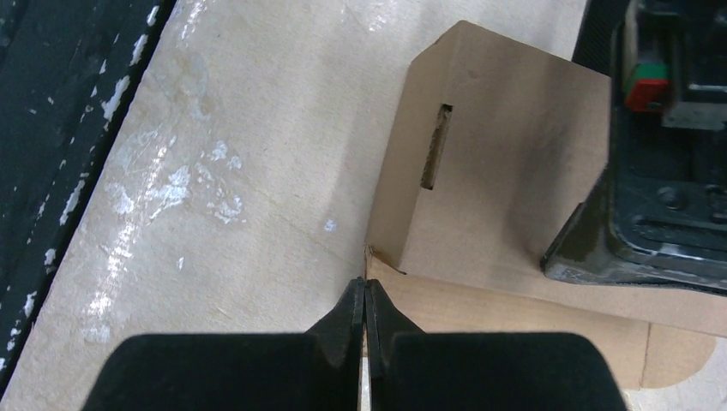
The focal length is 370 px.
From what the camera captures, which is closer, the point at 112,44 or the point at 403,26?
the point at 112,44

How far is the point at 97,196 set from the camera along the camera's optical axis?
6.03 inches

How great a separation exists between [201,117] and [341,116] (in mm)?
61

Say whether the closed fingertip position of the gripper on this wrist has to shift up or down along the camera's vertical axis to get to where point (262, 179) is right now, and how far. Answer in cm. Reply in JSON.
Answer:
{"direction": "up", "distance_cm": 4.0}

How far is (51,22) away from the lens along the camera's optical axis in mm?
141

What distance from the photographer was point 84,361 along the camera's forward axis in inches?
6.20

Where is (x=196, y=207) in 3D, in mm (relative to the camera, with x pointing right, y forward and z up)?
(-76, 162, 1)

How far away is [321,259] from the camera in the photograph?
0.176 meters

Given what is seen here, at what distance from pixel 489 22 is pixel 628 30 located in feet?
0.397

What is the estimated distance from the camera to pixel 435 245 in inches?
5.19

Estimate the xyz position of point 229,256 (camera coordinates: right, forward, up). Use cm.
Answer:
(-6.3, 16.7, -2.1)

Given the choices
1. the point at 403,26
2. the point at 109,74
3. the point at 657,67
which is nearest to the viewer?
the point at 657,67

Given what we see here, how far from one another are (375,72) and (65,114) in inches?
5.08

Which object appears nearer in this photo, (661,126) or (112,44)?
(661,126)

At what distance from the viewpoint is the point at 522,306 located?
181 mm

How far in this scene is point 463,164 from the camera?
13.2 cm

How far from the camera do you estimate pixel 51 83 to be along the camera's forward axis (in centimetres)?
14.3

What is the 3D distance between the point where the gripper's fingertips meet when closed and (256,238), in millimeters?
55

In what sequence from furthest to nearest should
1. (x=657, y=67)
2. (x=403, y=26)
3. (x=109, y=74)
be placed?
(x=403, y=26)
(x=109, y=74)
(x=657, y=67)

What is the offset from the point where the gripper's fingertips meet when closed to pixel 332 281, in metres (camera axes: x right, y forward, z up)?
(-0.016, 0.030, -0.008)

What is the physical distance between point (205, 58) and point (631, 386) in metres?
0.274

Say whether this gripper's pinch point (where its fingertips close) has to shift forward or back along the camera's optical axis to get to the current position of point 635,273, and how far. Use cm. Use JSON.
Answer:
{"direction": "back", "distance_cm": 8.0}

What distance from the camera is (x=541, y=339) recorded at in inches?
1.36

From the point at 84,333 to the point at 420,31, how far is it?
0.202 metres

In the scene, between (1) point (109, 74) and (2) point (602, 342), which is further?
(2) point (602, 342)

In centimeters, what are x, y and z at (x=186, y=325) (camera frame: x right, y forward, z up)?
(-8.2, 16.5, -5.2)

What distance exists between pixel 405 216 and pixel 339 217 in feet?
0.157
